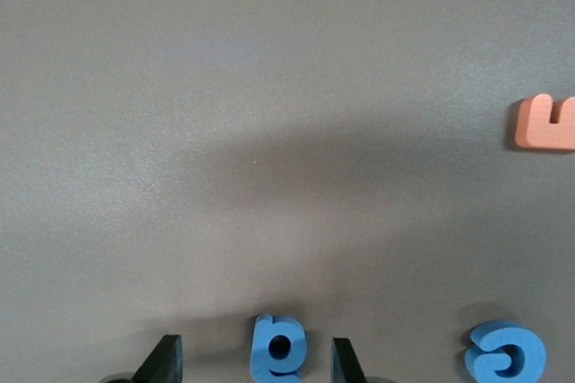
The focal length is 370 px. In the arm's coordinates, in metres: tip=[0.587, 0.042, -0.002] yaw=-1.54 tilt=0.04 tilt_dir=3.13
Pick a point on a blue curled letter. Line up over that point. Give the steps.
Blue curled letter: pixel (510, 370)
Going straight down, the gripper lands at: (255, 363)
Gap right in the picture: about 0.115 m
Gap up in the picture: about -0.006 m
Picture right, in the arm's axes = (cos(yaw), sin(yaw)) = (cos(-1.54), sin(-1.54)) = (0.031, -1.000)
Picture up, in the arm's axes = (-sin(yaw), cos(yaw)) = (1.000, 0.031)
Move = gap right * picture right + gap up * picture up = 0.115 * (0.031, -1.000) + (-0.006) * (1.000, 0.031) = (-0.002, -0.115) m
Goal = tip + move = (0.587, 0.042) + (-0.002, -0.115) = (0.585, -0.073) m
Distance to move = sqrt((-0.002)^2 + (-0.115)^2) = 0.115 m
Lined up before the move (within 0.02 m)? 0.115 >= 0.02, so no
